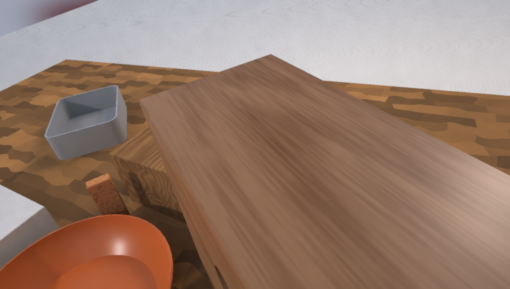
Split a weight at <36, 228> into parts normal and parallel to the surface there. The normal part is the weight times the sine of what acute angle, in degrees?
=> Roughly 0°
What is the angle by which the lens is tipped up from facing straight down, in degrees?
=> Roughly 54°
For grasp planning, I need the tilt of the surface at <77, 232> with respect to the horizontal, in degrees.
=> Roughly 66°
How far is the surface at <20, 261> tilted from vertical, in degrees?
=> Roughly 17°
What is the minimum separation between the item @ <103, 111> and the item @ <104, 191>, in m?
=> Roughly 0.131 metres
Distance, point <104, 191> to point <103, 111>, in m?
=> Roughly 0.243 metres
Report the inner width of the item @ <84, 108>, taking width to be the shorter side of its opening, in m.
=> Roughly 0.077 metres
